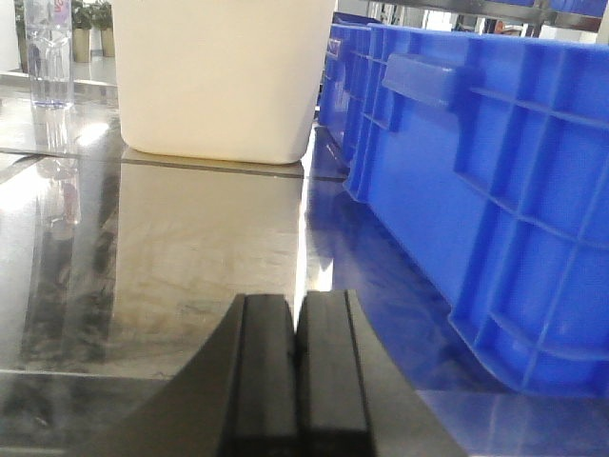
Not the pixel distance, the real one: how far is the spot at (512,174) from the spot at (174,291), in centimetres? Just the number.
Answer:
20.5
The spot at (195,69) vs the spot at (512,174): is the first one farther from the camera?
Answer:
Yep.
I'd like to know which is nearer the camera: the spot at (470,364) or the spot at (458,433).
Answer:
spot at (458,433)
